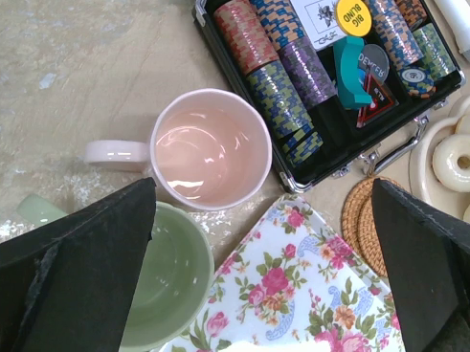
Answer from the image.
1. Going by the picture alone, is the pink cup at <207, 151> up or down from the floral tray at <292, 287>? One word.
up
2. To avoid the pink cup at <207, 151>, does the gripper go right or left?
right
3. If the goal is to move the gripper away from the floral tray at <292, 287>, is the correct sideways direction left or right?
left
